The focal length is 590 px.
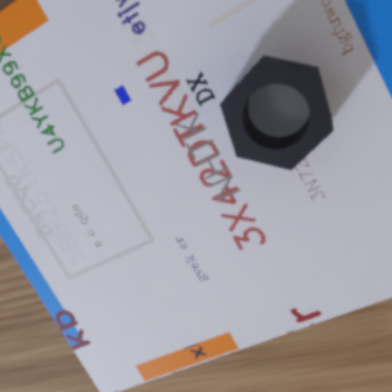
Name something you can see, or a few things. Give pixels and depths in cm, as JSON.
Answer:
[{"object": "nut", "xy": [272, 145], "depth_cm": 16.0}]

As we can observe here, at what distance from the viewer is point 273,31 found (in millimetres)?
159

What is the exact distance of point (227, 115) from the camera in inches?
6.11

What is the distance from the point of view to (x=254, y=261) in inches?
7.20

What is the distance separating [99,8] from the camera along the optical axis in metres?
0.166

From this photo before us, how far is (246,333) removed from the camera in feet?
0.629

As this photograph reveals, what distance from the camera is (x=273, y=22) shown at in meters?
0.159

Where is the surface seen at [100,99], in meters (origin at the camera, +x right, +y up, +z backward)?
(-0.028, 0.029, -0.175)

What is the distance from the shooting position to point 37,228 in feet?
0.635

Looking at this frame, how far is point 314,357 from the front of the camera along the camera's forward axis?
21.5 cm
